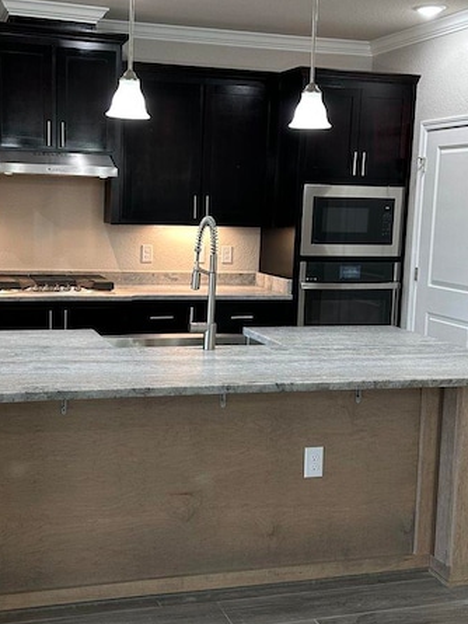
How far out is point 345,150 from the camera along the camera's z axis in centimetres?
564

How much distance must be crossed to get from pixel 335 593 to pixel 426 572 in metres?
0.45

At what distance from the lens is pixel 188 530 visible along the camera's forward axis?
10.4 feet

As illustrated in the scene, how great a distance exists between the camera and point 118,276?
5800mm

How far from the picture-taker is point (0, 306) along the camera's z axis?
16.3 ft

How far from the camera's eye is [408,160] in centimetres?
579

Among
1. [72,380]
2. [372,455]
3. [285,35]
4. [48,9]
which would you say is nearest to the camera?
[72,380]

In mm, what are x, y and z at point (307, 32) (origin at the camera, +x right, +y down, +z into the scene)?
(505, -1931, 5820)

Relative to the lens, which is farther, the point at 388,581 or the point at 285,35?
the point at 285,35

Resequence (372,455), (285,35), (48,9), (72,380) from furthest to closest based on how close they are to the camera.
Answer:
(285,35) → (48,9) → (372,455) → (72,380)

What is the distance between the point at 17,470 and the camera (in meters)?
2.92

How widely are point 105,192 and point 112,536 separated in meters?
3.07

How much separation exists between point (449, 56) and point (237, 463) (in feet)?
10.9

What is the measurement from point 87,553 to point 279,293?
2.97 m

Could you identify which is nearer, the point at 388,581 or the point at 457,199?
the point at 388,581

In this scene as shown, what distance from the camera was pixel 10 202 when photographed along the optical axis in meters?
5.48

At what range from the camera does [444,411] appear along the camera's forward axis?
344 cm

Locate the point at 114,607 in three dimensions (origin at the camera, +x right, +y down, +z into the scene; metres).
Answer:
(-0.44, 1.08, 3.09)

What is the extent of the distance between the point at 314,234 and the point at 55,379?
316 cm

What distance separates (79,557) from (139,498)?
30 cm

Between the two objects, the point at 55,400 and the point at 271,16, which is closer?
the point at 55,400

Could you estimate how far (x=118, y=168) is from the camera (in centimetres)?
539

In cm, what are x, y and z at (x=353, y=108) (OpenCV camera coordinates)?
(79, -135, 562)
